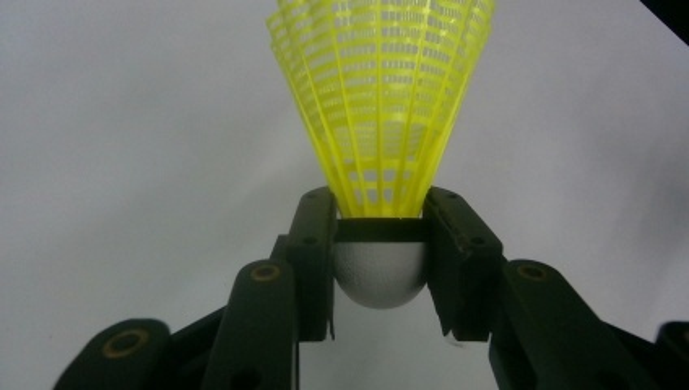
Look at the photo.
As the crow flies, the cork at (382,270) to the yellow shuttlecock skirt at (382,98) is 1.5 inches.
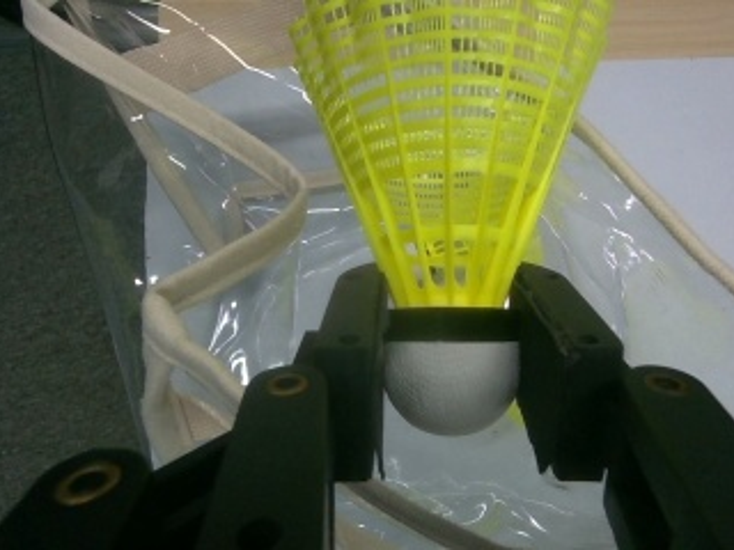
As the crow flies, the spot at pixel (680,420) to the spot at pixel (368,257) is 9.6 inches.
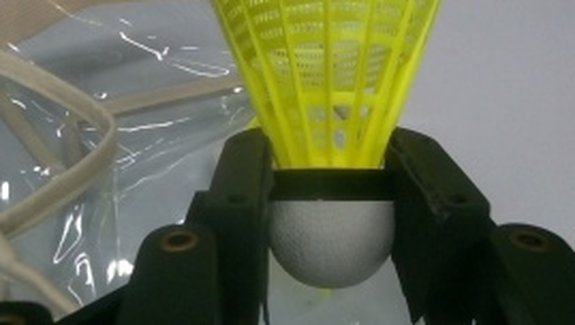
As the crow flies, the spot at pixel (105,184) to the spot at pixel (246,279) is 10.2 inches.
